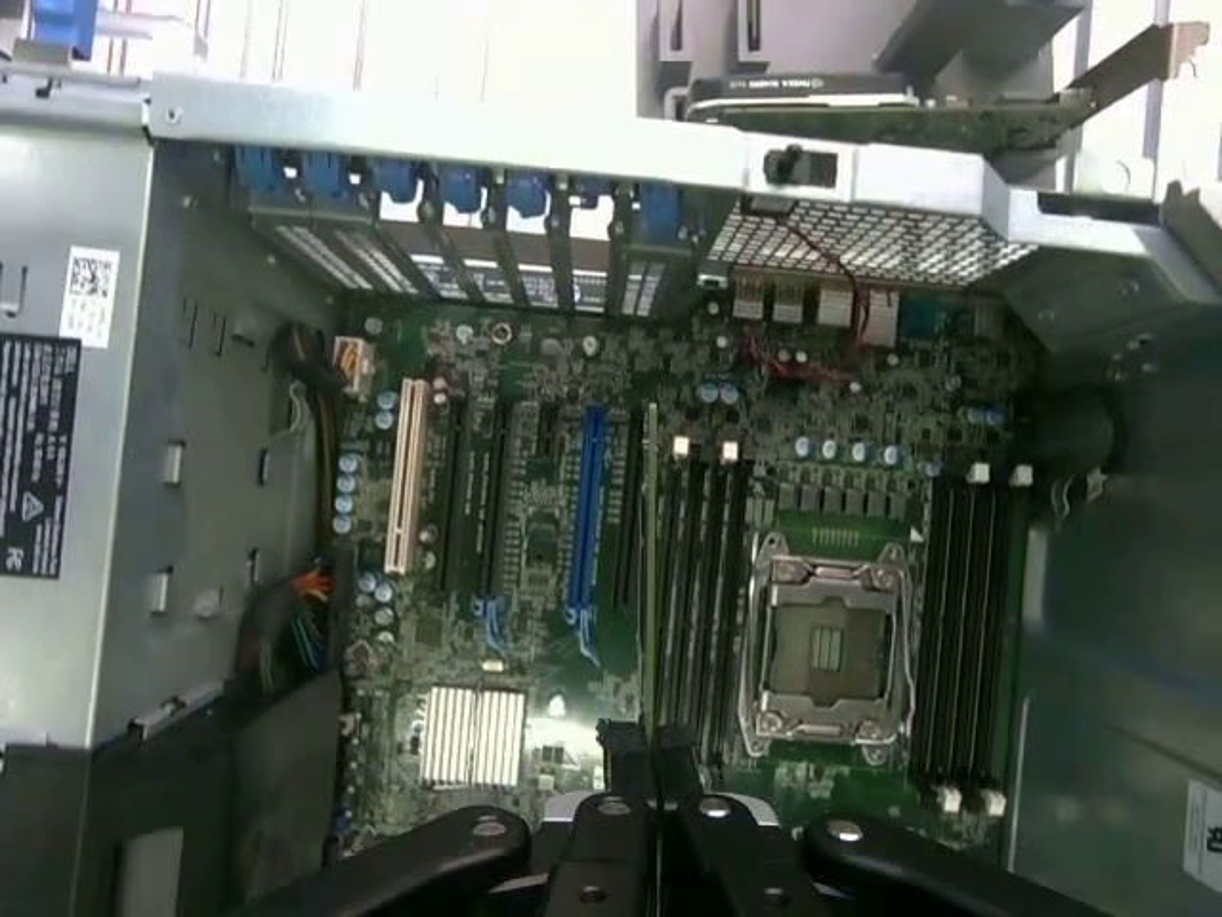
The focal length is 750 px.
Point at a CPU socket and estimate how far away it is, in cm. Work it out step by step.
Position in the image: (825, 669)
Edge pixels: (822, 742), (832, 560)
Size in the image = √((832 - 822)² + (742 - 560)²) = 182 px
Physical size ≈ 8.3 cm
Depth = focal length × physical size / size in the image = 750 × 8.3 / 182 = 34.2 cm
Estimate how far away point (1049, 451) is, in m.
0.339
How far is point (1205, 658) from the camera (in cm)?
24.9
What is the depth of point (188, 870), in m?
0.217
